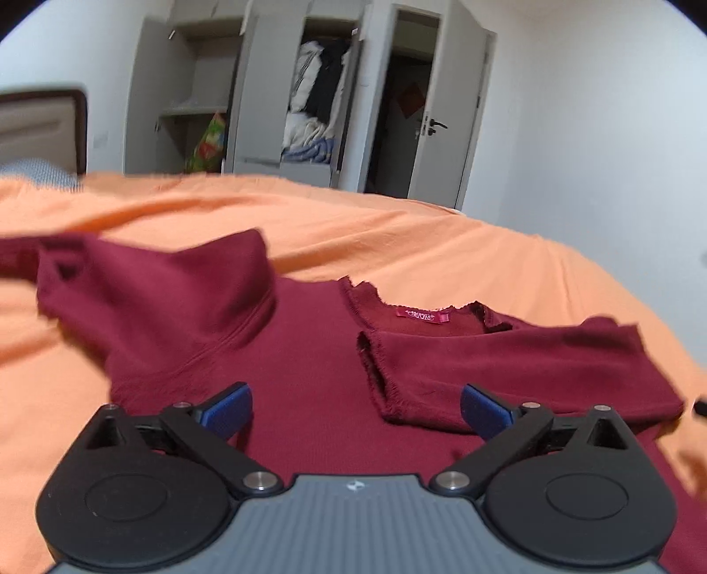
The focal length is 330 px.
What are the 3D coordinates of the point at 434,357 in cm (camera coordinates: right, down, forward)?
(5.5, 3.8, 22.0)

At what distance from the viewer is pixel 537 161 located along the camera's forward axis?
2.139 metres

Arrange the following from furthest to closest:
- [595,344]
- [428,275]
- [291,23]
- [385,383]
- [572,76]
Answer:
[291,23], [572,76], [428,275], [595,344], [385,383]

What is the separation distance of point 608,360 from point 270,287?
33.4 centimetres

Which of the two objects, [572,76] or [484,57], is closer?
[572,76]

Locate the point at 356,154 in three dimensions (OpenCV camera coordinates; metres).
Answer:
(0.018, -1.225, 2.541)

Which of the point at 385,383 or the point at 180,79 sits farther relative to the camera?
the point at 180,79

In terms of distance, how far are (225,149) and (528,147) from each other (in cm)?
242.2

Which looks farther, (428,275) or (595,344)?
(428,275)

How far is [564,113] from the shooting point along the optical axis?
1.717 meters

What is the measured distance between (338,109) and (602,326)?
8.876 feet

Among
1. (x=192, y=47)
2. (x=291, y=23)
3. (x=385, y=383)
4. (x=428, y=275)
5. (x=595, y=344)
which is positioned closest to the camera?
(x=385, y=383)

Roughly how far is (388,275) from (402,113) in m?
4.332

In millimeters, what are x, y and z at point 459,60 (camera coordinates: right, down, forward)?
(767, -1760, 1825)

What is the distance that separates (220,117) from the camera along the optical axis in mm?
2327

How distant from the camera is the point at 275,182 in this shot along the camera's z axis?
1348 millimetres

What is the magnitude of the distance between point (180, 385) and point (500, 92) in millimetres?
3136

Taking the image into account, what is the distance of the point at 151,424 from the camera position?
80 mm

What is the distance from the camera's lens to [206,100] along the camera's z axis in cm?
273.4

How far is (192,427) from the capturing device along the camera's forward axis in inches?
3.14

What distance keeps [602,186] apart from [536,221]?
730 millimetres

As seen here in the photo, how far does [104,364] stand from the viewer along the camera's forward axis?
0.166 metres

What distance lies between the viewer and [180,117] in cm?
265.0
